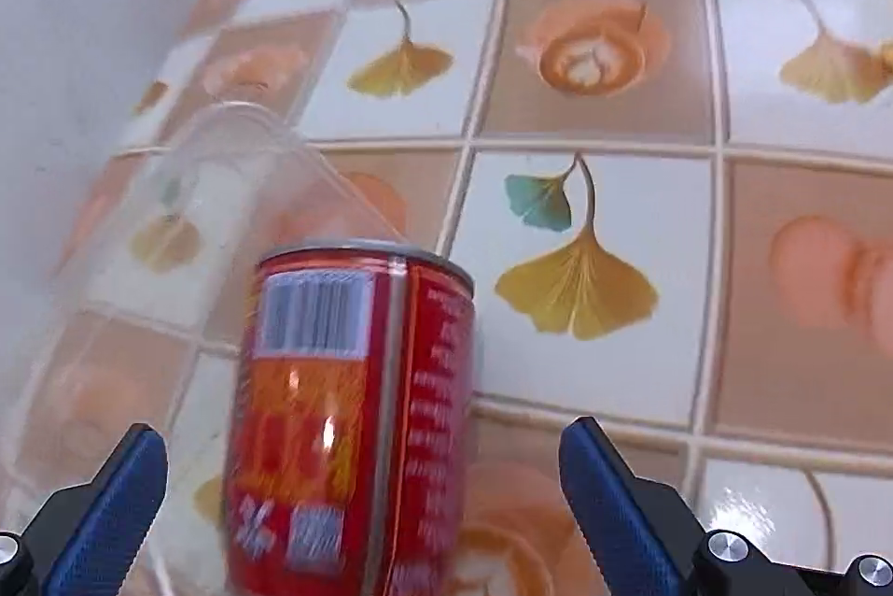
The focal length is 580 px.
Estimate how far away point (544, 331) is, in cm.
17.8
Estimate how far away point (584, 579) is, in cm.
14.1
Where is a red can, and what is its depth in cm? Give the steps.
Position in the image: (357, 353)
Edges: (232, 422), (464, 440)
Size in pixels = sqrt((464 - 232)**2 + (440 - 422)**2) = 233 px
Physical size ~ 5.8 cm
Depth = focal length * physical size / size in pixels = 580 * 5.8 / 233 = 14.4 cm
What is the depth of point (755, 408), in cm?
13.7
